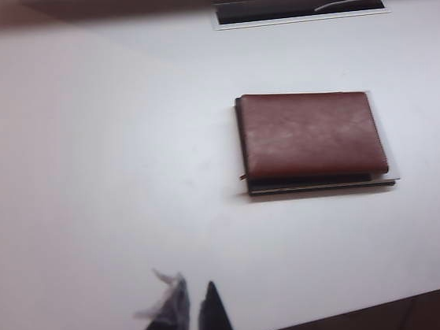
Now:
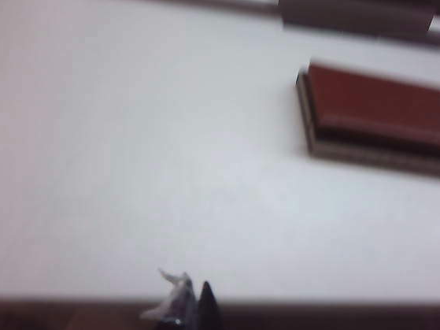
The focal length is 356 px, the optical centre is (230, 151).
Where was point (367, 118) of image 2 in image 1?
[292, 158]
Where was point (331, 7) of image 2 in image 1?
out of view
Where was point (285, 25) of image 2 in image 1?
[221, 20]
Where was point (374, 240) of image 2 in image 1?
[299, 269]
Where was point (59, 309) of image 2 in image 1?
out of view
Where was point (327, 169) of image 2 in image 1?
[264, 207]
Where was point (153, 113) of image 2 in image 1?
[114, 187]
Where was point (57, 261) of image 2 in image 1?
out of view
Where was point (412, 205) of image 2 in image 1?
[332, 225]
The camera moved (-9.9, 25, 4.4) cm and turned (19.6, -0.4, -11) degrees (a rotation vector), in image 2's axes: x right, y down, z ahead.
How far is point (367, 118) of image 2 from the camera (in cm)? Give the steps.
Match in image 1: (292, 158)
Lens distortion: small
Corrected for the turn = (292, 158) rotated by (-19.6, 0.4, 11) degrees = (284, 298)
Parallax in y = 298 - 118 = 180 px
Pixels from centre = 298 - 151 = 147 px
Depth = (focal length * move down - pixels from centre * move ahead) / parallax = (356 * 25 - 147 * 4.4) / 180 = (8900 - 646.8) / 180 = 8253.2 / 180 = 45.9 cm
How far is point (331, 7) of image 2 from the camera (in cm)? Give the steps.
Match in image 1: out of view, so can't triangulate
Depth ~ 79.2 cm
